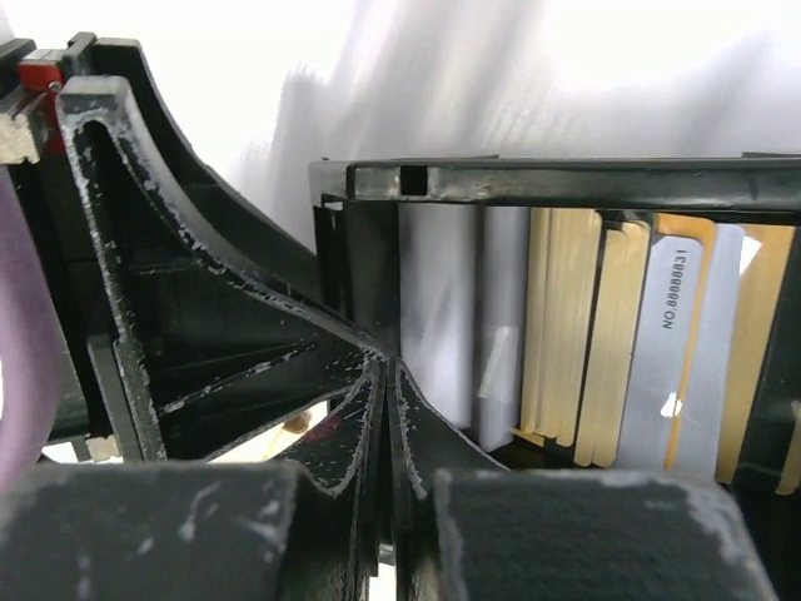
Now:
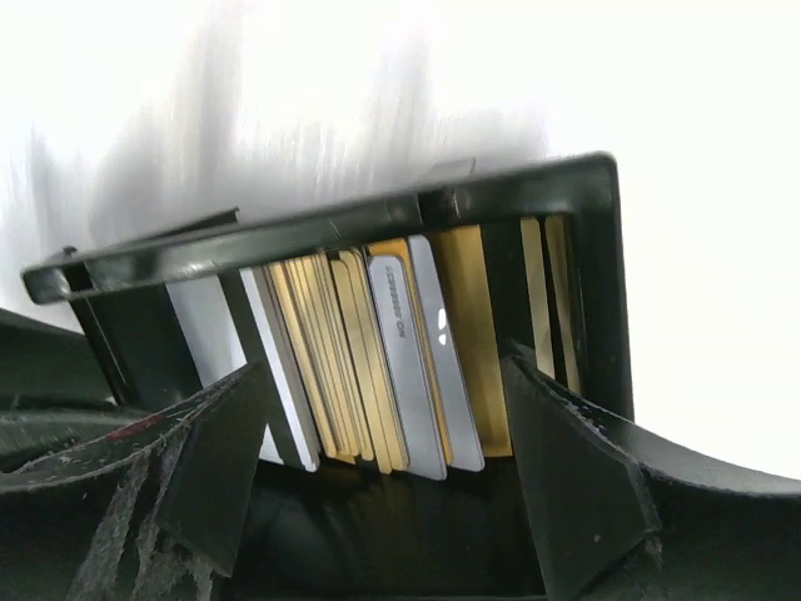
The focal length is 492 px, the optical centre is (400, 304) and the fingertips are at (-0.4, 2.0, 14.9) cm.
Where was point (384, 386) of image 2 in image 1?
[619, 374]
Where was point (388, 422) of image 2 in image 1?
[607, 413]
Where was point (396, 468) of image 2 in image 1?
[596, 463]
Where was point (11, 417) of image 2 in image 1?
[288, 305]
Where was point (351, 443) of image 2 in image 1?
[552, 424]
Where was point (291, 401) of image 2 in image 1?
[506, 365]
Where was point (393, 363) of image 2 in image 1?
[640, 353]
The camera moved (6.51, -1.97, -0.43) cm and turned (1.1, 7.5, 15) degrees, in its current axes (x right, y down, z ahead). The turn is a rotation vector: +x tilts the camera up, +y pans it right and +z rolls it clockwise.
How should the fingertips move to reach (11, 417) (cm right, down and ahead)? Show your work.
Match in image 1: (288, 305)
Lens distortion: small
Corrected for the turn = (288, 305) rotated by (-1.1, -7.5, -15) degrees = (224, 353)
Shift in x = 224 - 11 = 213 px
Pixels from centre = 224 - 400 = -176 px
Depth = (focal length · move right - pixels from centre · move ahead) / shift = (492 · 6.51 - (-176) · (-0.43)) / 213 = (3202.92 - 75.68) / 213 = 3127.24 / 213 = 14.7 cm
Right of the camera ≈ -11.8 cm
Down from the camera ≈ 3.4 cm
Offset = (right, down, depth) - fingertips = (-11.8, 3.4, 14.7) - (-0.4, 2.0, 14.9) = (-11.4, 1.4, -0.2) cm
If I closed now, would that point be between the fingertips? no
